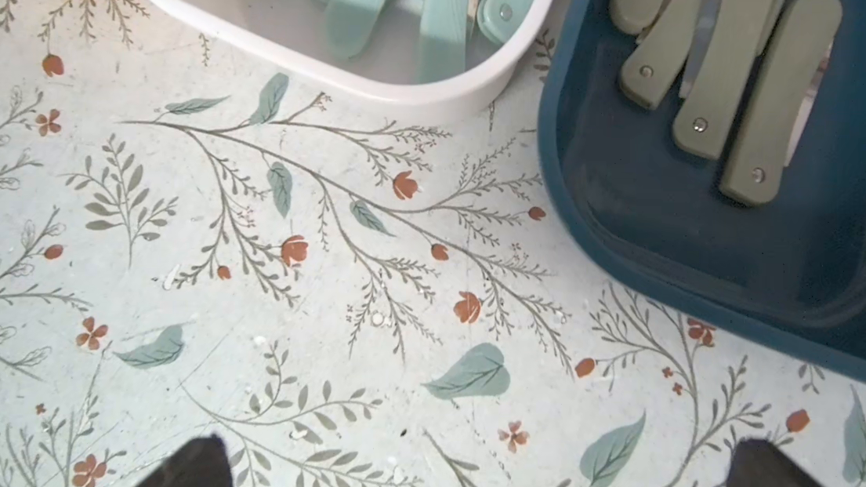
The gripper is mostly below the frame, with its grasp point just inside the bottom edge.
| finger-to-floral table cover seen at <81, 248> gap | 22.2 centimetres |
